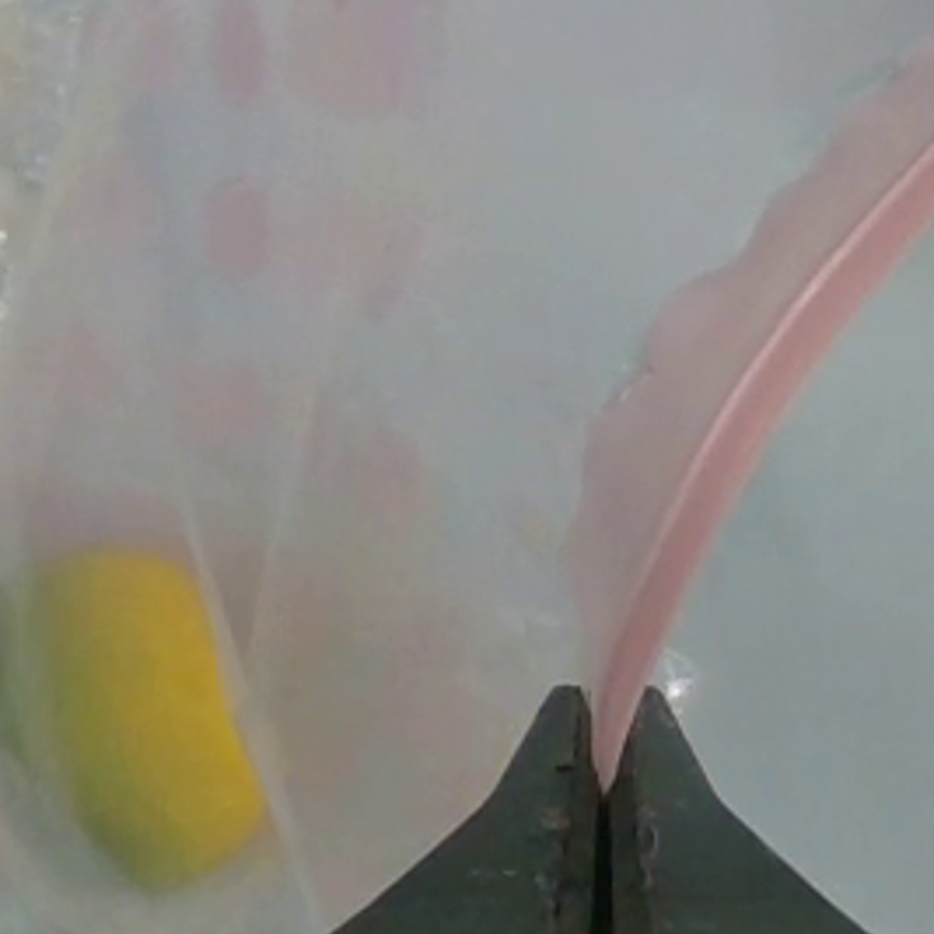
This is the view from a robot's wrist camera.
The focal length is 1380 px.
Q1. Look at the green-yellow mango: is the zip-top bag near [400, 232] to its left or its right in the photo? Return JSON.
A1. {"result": "right"}

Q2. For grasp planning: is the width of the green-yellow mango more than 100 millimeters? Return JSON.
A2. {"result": false}

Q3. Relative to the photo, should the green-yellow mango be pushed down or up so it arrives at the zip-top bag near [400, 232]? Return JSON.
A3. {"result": "up"}

